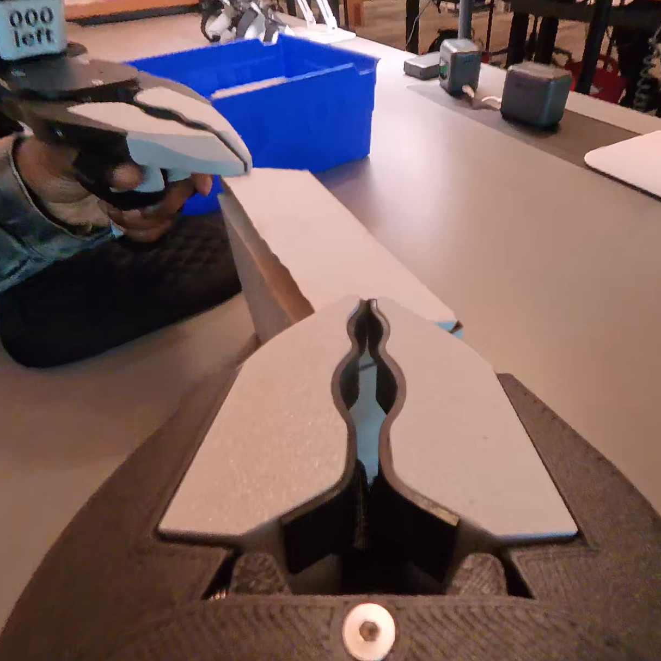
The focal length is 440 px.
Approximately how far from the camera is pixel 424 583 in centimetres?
17.5

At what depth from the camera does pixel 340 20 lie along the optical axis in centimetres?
395.3

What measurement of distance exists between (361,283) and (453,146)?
44.0 cm

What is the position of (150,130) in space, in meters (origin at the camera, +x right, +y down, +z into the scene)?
(-0.088, -0.100, 0.227)

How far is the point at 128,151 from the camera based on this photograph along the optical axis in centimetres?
23.2

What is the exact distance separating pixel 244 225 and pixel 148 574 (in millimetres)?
180

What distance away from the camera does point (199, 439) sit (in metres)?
0.08

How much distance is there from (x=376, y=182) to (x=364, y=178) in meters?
0.02

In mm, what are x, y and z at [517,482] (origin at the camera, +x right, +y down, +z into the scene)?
(31, 25, 70)

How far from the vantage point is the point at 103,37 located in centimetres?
138.7

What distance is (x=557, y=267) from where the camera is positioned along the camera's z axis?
1.101 feet

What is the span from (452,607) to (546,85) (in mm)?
614

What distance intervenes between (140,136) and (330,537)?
22.2cm

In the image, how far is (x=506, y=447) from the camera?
7.6cm

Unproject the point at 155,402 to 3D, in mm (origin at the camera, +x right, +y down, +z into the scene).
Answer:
(-106, 44, 281)

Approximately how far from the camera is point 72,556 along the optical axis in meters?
0.07

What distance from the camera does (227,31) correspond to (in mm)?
1211
